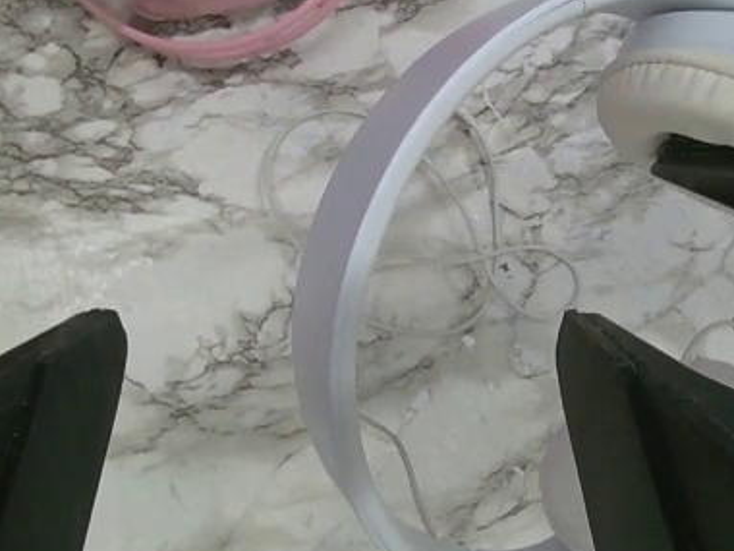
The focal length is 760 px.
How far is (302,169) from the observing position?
1.352ft

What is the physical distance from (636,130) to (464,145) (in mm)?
218

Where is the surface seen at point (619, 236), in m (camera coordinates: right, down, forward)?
(0.150, -0.023, 0.448)

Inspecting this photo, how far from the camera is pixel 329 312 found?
17.4 cm

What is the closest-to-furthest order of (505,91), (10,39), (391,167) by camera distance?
1. (391,167)
2. (10,39)
3. (505,91)

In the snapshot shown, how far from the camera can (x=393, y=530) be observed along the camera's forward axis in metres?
0.202

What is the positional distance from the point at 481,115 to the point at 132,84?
7.67 inches

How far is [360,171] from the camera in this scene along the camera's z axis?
181 millimetres

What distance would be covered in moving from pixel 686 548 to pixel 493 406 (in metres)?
0.342

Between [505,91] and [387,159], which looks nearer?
[387,159]

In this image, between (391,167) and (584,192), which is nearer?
(391,167)

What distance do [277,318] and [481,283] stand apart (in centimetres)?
11.7

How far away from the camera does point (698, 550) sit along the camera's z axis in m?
0.087

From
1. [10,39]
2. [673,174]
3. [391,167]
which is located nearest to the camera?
[391,167]

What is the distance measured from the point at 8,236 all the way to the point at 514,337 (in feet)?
0.901

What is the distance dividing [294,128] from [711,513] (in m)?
0.354

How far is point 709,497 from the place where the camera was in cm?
8.4

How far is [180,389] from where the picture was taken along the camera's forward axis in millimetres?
394

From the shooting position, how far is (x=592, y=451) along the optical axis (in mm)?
128

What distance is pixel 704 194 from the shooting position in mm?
231

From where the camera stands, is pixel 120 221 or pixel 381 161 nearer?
pixel 381 161

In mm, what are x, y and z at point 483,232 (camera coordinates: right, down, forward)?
(67, -25, 431)

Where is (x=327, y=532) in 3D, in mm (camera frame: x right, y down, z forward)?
(-21, 135, 406)
